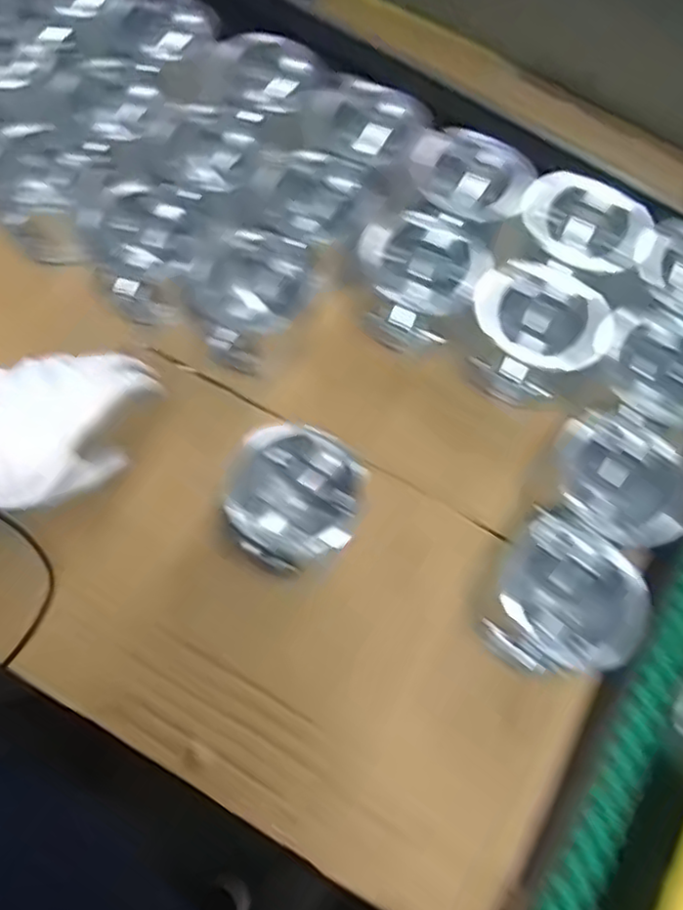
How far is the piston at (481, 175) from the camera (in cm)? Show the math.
Opposite edges: (415, 148), (520, 200)
True size ≈ 12.3 cm
Size in the image = √((520 - 415)² + (200 - 148)²) = 117 px
Focal length ≈ 670 px
Depth = focal length · true size / size in the image = 670 · 12.3 / 117 = 70.4 cm
